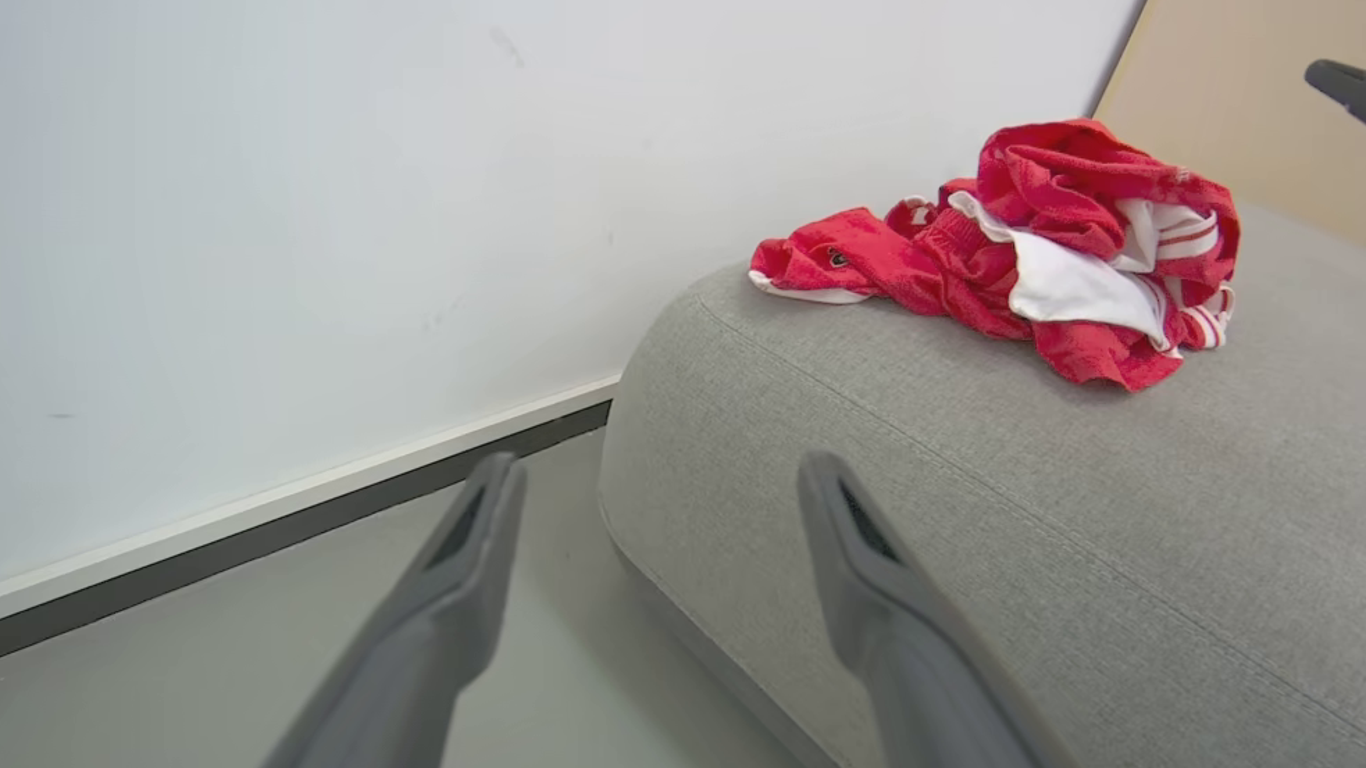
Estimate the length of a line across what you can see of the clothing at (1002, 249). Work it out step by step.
True size ≈ 13.6 cm
Edges: (979, 331), (1040, 123)
Size in pixels = √((1040 − 979)² + (331 − 123)²) = 217 px
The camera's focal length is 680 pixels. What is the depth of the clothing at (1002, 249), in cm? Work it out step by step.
Depth = focal length × true size / size in pixels = 680 × 13.6 / 217 = 42.6 cm
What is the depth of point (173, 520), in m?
0.563
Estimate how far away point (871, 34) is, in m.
0.825
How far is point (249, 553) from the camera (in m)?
0.621
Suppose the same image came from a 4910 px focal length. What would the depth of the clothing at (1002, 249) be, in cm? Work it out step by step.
Depth = focal length × true size / size in pixels = 4910 × 13.6 / 217 = 307.7 cm
